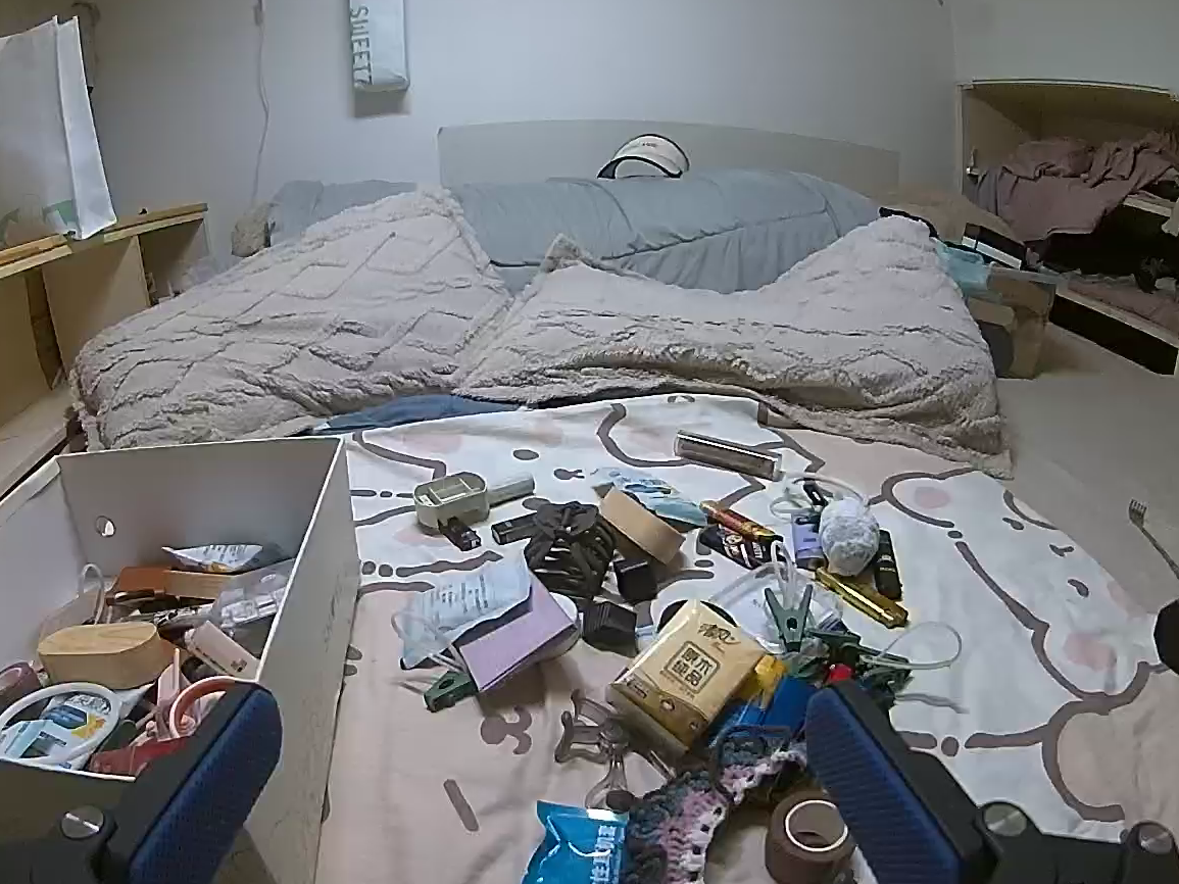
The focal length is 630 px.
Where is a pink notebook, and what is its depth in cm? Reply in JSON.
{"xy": [507, 643], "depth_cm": 35.7}
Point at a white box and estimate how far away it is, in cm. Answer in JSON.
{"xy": [105, 509], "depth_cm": 42.9}
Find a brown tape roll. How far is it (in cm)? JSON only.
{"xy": [808, 841], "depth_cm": 23.1}
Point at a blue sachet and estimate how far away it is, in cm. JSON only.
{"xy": [571, 882], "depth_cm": 23.0}
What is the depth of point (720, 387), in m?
0.67
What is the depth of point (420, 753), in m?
0.32
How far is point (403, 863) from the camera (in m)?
0.25
